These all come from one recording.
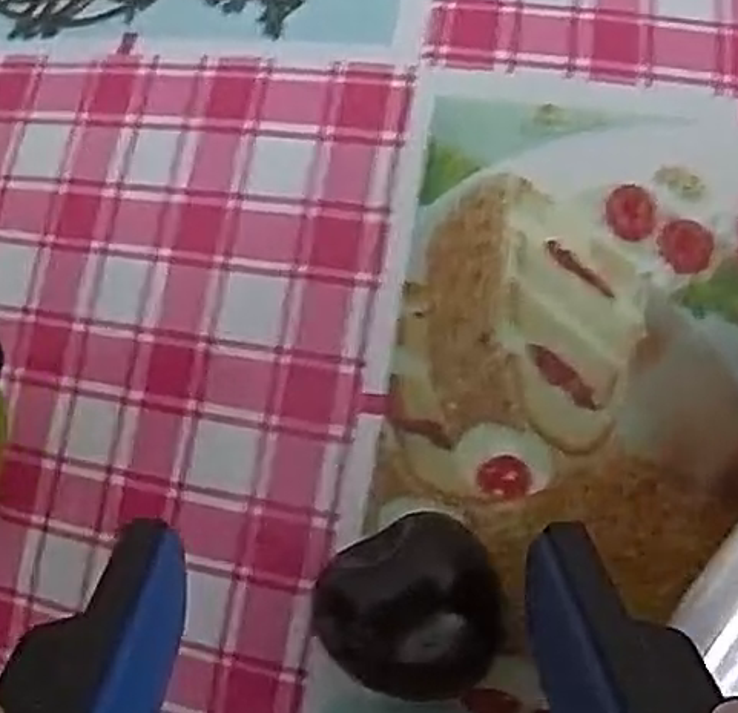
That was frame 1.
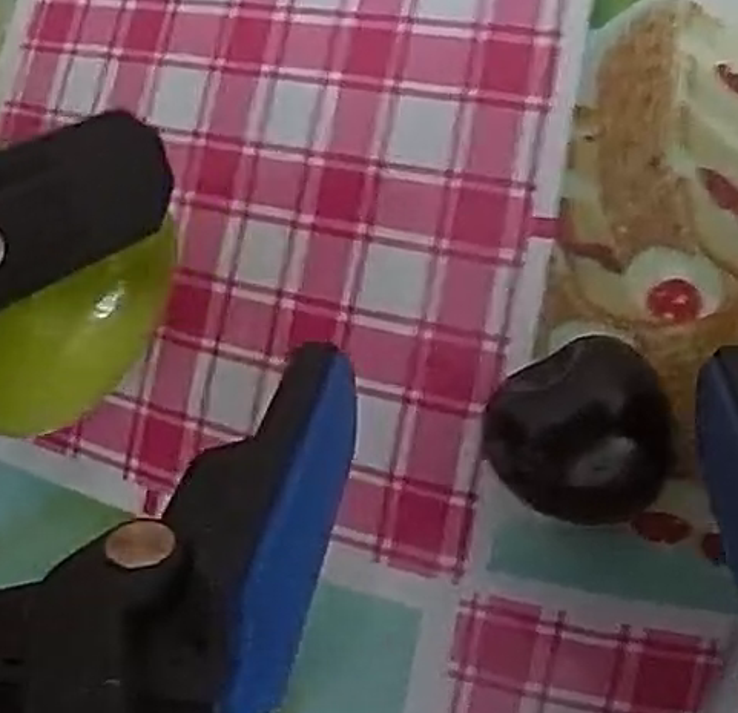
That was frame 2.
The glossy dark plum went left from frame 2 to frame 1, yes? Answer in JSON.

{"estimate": "yes"}

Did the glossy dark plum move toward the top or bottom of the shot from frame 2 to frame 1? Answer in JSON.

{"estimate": "bottom"}

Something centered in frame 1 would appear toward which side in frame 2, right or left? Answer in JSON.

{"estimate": "right"}

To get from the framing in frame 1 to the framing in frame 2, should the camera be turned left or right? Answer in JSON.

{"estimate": "left"}

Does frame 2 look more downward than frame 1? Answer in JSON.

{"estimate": "yes"}

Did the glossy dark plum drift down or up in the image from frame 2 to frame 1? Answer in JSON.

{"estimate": "down"}

